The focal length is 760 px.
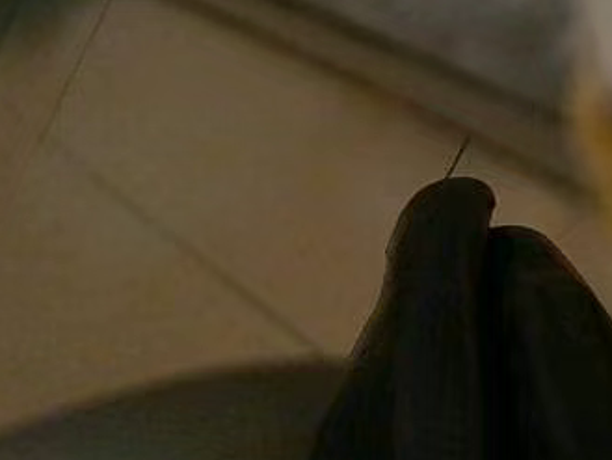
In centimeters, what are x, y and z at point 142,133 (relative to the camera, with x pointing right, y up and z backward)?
(-19.3, 11.6, -93.1)

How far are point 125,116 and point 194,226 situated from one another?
7.25 inches

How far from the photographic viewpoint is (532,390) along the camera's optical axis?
0.208ft

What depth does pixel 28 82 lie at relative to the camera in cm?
108.4

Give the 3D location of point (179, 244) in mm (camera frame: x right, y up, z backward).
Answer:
(-139, -16, -877)

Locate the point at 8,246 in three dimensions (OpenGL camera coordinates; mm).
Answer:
(-381, -20, -1041)

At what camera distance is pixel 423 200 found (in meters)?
0.094

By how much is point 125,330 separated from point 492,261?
85.0cm

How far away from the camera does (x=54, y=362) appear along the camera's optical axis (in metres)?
0.947

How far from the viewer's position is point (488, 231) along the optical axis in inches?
3.48

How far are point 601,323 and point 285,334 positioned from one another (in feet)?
2.390

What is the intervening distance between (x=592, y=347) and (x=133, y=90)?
3.076 feet

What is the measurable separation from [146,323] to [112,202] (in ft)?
0.518

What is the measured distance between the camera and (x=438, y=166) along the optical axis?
0.719m

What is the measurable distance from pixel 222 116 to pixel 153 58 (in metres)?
0.142

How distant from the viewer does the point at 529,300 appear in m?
0.072

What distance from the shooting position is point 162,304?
0.875 meters

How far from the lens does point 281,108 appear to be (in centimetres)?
83.5
